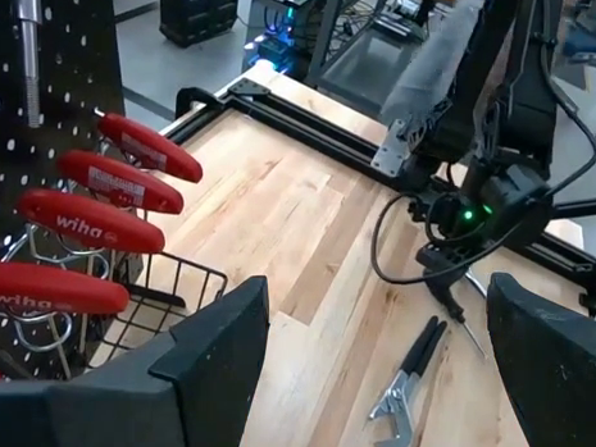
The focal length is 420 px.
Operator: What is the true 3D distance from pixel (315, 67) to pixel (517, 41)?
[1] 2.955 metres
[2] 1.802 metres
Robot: [2] 1.802 metres
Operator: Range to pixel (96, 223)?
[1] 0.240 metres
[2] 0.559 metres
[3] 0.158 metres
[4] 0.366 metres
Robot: [1] 0.240 metres
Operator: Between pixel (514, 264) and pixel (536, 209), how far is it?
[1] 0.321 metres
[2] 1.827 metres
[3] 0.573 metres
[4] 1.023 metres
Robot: [1] 0.321 metres
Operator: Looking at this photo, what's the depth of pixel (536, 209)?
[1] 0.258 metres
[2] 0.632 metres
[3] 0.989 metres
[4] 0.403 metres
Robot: [4] 0.403 metres
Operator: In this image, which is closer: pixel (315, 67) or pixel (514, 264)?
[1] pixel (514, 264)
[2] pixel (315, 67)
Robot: [1] pixel (514, 264)
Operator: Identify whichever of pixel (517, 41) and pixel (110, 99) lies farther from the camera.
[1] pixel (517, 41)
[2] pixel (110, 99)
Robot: [1] pixel (517, 41)
